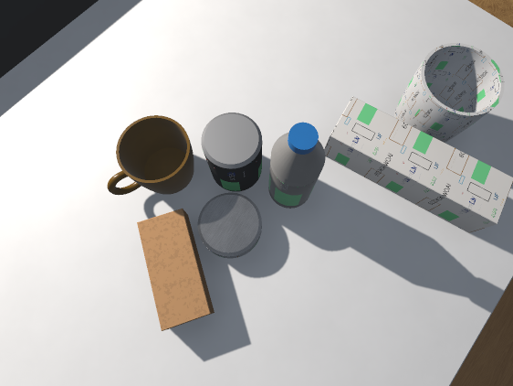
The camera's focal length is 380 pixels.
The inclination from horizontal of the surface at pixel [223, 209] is 0 deg.
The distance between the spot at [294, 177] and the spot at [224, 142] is 100 mm.
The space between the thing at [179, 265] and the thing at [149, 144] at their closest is 30 mm.
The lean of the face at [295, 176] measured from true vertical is 26 deg.
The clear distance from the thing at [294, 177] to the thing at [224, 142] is 15 mm.
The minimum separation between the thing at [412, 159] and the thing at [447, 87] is 10 mm.
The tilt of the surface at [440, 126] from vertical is 2 deg.
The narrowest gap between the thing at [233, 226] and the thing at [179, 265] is 10 mm.
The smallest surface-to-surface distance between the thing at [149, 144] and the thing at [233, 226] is 42 mm.
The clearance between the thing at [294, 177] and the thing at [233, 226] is 28 mm.
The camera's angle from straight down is 15 deg.
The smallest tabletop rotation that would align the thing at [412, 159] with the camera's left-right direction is 30 deg.
